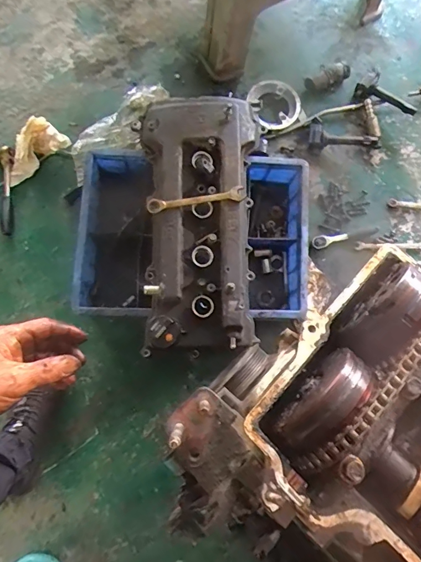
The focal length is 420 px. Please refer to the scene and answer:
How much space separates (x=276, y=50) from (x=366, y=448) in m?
0.91

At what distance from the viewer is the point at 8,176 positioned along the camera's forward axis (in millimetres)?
865

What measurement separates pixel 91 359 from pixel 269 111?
668 mm

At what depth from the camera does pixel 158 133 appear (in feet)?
2.46

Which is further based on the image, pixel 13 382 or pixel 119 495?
pixel 119 495

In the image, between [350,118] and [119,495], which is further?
[350,118]

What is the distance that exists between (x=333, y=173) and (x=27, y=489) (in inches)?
35.34

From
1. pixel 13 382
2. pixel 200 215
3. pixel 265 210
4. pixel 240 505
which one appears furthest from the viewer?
pixel 265 210

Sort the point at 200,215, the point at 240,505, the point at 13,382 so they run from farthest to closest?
the point at 200,215
the point at 240,505
the point at 13,382

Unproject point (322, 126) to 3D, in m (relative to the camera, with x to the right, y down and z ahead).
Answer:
(0.248, -0.344, 0.925)

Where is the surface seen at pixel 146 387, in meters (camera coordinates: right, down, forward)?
(-0.127, 0.212, 0.827)

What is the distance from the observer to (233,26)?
2.713 feet

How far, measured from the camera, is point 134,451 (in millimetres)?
814

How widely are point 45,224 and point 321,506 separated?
2.558 ft

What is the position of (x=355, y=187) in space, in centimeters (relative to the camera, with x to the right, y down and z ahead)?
(32.1, -20.7, 92.2)

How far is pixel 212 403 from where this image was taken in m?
0.39

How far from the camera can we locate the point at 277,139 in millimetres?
927

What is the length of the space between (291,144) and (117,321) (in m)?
0.54

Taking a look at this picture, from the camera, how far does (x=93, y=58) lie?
37.81 inches

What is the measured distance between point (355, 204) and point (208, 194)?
38.1 cm

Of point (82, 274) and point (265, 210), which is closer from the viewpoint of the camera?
point (82, 274)

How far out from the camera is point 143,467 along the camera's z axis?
2.650ft

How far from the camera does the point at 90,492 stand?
2.624ft
